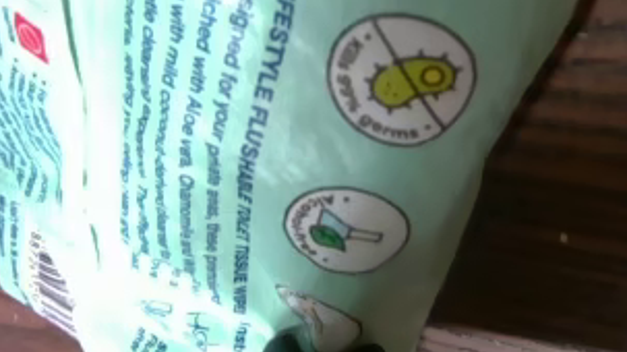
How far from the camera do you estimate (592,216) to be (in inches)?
3.29

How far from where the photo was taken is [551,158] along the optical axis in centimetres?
8.3

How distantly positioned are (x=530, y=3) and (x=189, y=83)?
0.04m

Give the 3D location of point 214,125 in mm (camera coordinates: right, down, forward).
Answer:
(-11, -6, 74)

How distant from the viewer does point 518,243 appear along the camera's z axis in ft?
0.30

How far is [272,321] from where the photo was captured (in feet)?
0.29

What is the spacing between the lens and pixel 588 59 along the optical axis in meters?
0.07

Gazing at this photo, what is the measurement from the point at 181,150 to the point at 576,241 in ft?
0.17

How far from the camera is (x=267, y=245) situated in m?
0.08

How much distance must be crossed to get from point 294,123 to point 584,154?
37 millimetres

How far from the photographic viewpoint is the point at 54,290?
0.12 metres

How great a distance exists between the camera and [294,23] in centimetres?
6.4

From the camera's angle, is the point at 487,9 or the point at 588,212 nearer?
the point at 487,9

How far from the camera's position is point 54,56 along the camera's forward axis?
0.09 metres

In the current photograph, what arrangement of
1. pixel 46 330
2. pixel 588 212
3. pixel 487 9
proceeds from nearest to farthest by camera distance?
pixel 487 9
pixel 588 212
pixel 46 330

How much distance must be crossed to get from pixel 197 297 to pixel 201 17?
0.04m

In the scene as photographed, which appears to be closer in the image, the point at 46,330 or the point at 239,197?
the point at 239,197

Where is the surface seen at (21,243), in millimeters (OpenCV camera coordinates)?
(-50, 11, 119)

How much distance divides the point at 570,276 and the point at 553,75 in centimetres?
2.8

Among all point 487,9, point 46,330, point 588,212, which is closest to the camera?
point 487,9

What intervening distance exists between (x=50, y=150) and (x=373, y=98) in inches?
2.14

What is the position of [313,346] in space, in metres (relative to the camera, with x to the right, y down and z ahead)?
(0.000, 0.022, 0.087)
